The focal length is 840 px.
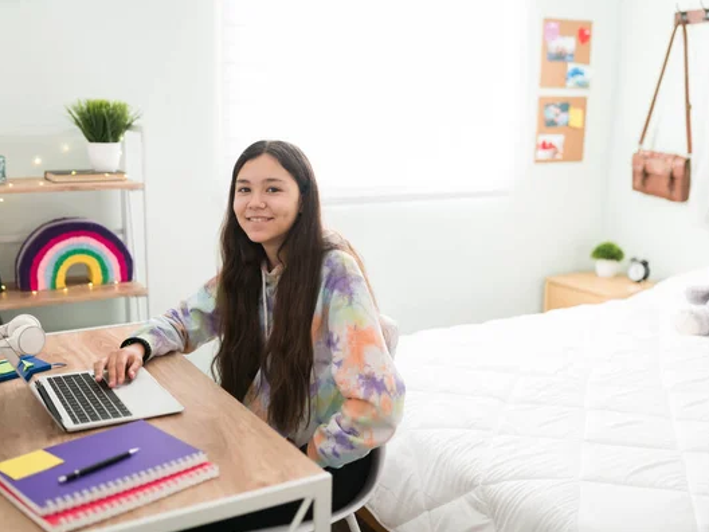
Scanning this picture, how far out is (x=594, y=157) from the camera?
13.6 ft

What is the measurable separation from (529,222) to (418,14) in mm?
1137

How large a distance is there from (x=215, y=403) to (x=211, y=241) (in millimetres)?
1760

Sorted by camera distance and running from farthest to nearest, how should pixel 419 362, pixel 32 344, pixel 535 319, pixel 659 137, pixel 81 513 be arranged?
pixel 659 137 → pixel 535 319 → pixel 419 362 → pixel 32 344 → pixel 81 513

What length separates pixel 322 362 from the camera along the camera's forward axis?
5.73 feet

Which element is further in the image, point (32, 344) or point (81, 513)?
point (32, 344)

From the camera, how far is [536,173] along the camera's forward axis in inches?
158

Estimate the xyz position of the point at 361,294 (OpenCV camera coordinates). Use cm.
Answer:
(1, 6, 165)

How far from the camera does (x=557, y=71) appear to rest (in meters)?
3.93

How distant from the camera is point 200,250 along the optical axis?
325 cm

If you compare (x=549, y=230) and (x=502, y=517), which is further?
(x=549, y=230)

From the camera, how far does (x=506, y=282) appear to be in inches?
159

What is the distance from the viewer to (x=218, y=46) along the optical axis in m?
3.15

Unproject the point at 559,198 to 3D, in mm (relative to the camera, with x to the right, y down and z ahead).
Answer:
(993, -329, 4111)

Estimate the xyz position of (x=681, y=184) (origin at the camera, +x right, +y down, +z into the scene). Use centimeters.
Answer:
(144, -36, 375)

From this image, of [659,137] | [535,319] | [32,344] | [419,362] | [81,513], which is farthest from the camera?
[659,137]

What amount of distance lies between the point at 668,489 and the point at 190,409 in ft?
3.37

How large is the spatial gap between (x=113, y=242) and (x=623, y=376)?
1660mm

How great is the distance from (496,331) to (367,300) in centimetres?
140

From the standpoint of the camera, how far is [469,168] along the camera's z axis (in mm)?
3826

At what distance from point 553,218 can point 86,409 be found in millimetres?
3040

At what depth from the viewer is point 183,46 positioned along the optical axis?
10.0 feet

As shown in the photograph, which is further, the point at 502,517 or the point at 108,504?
the point at 502,517
